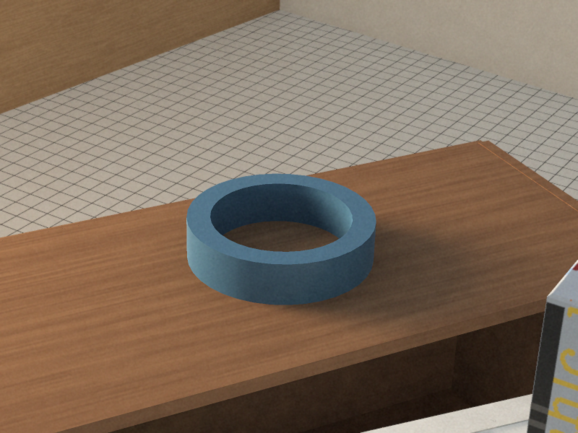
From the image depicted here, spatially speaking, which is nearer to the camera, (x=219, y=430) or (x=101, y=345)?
(x=101, y=345)

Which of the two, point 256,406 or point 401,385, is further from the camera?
point 401,385

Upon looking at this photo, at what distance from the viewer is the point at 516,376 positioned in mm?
817

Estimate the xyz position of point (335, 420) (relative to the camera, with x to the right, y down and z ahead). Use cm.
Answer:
(3.2, 14.2, 85.8)

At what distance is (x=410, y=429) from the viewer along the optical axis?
37.2 centimetres

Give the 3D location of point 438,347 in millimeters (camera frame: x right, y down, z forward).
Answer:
(105, 93, 873)

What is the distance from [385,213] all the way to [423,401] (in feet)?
0.711

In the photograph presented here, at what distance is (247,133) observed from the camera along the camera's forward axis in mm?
3681

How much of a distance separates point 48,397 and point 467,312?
213 millimetres

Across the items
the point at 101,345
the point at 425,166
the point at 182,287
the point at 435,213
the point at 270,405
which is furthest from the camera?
the point at 270,405

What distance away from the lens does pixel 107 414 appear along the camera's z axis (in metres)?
0.545

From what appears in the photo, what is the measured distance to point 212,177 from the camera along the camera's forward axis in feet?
11.218

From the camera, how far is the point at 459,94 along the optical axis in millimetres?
3989

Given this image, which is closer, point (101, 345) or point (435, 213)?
point (101, 345)

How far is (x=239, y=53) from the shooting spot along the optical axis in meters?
4.256

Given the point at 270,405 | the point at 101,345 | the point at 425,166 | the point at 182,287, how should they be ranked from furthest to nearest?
the point at 270,405
the point at 425,166
the point at 182,287
the point at 101,345

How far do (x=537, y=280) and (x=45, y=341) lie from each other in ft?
0.844

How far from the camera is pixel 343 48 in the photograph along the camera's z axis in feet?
14.175

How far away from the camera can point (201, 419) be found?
80.1cm

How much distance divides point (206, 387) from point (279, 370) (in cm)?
3.6

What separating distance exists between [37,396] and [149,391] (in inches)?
1.98

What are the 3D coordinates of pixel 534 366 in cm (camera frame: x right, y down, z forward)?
(15.8, 9.7, 79.7)

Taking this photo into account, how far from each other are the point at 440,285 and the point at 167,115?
10.443 feet
